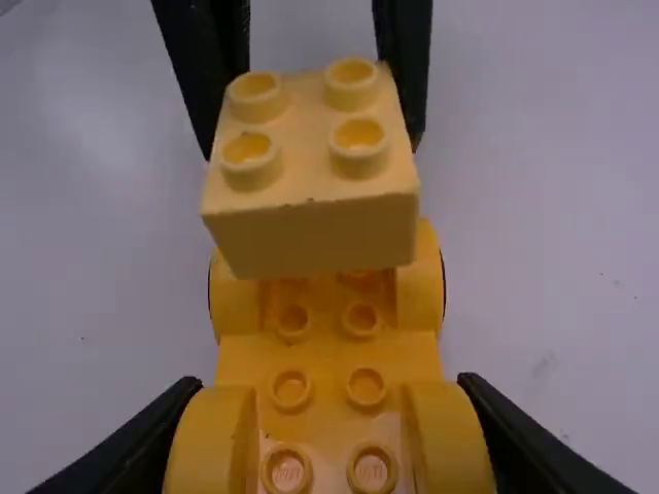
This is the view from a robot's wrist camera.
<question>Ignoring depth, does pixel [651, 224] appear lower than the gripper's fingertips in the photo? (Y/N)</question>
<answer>N.</answer>
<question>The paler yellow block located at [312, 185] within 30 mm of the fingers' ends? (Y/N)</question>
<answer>N.</answer>
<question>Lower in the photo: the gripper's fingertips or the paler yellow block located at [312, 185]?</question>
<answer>The gripper's fingertips.</answer>
